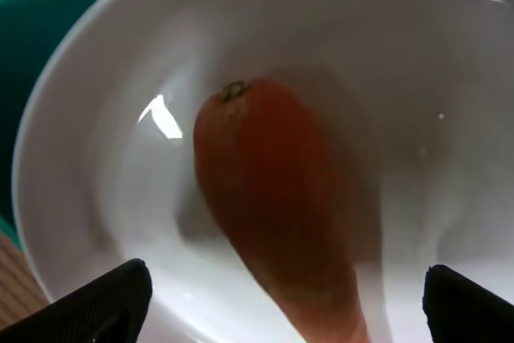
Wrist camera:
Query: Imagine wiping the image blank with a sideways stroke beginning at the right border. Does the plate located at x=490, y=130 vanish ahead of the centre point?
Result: Yes.
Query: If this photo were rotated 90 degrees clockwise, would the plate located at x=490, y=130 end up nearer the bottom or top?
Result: Bottom.
